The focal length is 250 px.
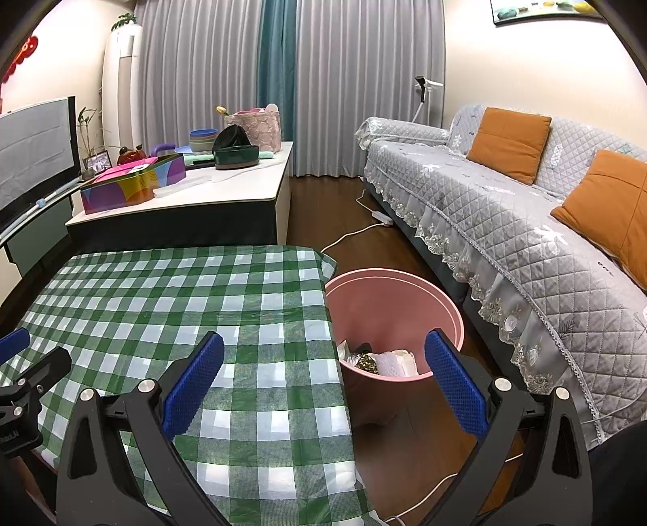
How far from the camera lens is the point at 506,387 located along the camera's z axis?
0.060 meters

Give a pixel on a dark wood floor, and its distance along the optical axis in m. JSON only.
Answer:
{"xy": [324, 202], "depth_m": 1.633}

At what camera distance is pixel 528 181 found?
0.826 m

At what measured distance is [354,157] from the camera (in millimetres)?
2162

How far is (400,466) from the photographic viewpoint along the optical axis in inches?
14.48

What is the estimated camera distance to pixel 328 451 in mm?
177

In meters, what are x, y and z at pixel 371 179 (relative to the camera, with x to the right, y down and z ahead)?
(0.317, -0.576, 1.565)

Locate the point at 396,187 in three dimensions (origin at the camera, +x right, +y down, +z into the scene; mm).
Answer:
(362, -387, 1147)

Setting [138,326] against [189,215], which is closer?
[138,326]

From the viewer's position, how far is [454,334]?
0.356 meters

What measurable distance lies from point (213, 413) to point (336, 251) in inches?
36.66

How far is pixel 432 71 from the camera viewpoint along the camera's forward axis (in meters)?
1.669

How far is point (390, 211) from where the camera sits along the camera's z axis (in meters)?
1.292

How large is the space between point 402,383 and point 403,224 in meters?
0.954

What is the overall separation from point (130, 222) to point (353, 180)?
79.96 inches

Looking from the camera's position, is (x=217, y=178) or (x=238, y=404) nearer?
(x=238, y=404)

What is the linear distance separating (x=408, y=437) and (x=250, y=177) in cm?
71.2

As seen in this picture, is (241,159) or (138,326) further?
(241,159)

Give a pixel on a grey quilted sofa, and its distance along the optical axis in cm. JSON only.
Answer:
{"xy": [506, 211], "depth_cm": 47.4}
